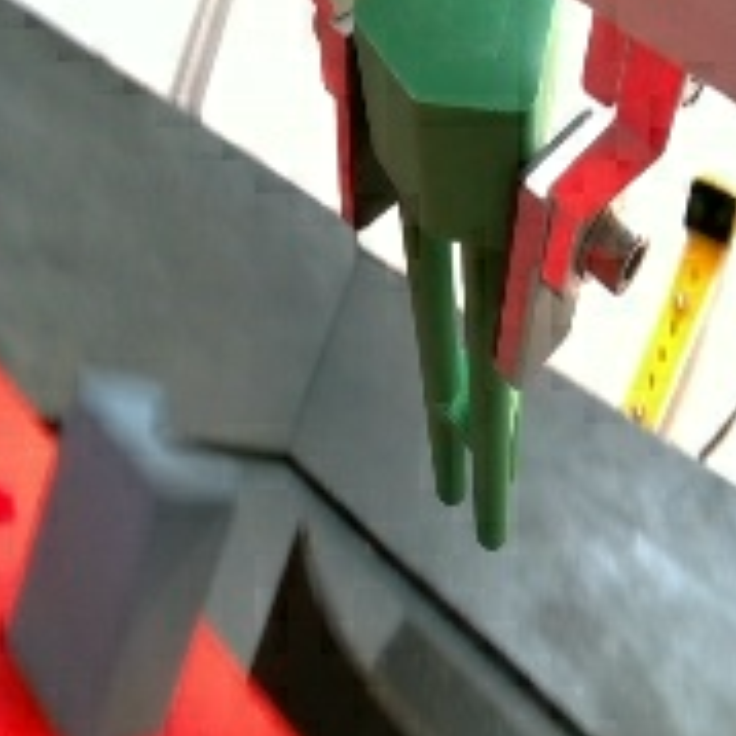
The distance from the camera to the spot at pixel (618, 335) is 61.0 centimetres.
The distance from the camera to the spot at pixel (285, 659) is 22.0 centimetres.
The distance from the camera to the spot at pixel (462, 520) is 46.8 centimetres.
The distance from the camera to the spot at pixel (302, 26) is 93.8 centimetres.
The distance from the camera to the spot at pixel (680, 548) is 43.2 centimetres.
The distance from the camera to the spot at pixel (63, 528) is 14.8 centimetres.
